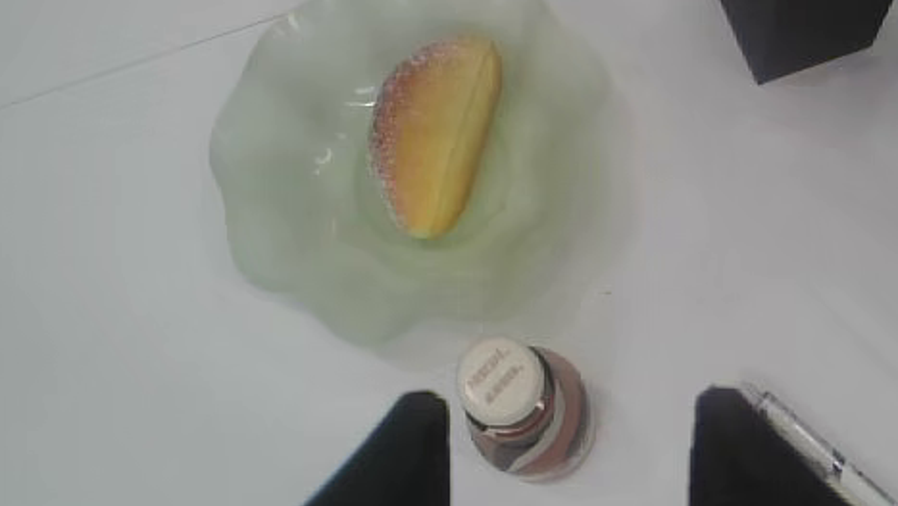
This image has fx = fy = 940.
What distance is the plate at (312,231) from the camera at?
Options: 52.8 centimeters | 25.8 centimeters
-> 52.8 centimeters
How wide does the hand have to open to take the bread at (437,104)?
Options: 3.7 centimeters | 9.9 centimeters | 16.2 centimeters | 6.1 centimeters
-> 6.1 centimeters
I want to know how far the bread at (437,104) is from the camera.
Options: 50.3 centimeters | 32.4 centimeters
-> 50.3 centimeters
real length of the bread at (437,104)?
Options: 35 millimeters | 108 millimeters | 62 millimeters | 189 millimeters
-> 108 millimeters
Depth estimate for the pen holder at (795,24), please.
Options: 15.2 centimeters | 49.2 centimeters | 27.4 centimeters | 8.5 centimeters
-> 49.2 centimeters
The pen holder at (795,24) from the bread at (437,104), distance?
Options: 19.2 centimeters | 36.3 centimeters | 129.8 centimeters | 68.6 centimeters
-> 19.2 centimeters
